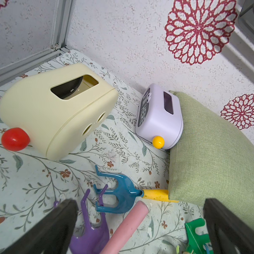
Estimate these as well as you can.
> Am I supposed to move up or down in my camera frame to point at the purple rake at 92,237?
Down.
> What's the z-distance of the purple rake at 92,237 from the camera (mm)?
212 millimetres.
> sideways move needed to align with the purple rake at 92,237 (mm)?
Left 77 millimetres.
